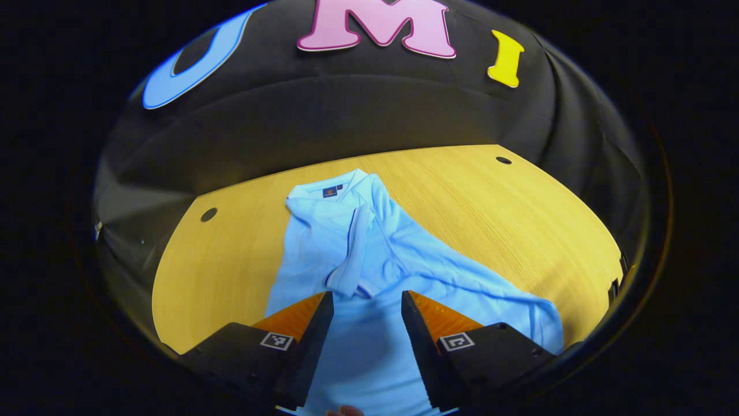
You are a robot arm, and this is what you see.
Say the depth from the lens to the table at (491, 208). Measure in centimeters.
28.1 cm
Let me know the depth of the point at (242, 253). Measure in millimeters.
240 mm
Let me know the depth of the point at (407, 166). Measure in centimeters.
41.8 cm
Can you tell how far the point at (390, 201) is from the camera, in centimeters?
30.1 cm
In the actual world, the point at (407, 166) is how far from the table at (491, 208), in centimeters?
22.0 cm
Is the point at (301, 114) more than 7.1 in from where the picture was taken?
yes
